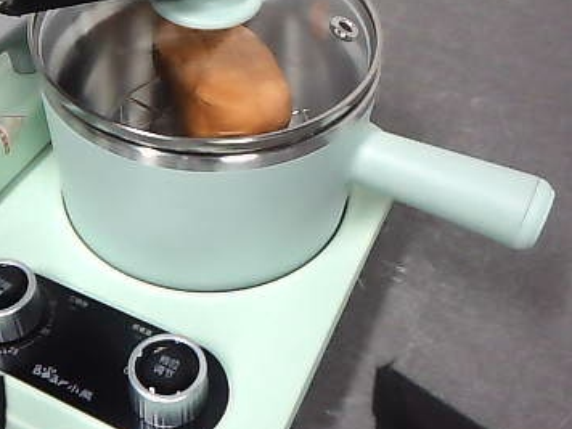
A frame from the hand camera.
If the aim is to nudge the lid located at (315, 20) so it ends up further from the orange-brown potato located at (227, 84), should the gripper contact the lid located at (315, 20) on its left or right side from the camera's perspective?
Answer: left
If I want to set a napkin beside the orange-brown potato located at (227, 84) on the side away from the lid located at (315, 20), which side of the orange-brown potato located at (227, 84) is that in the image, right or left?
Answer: left
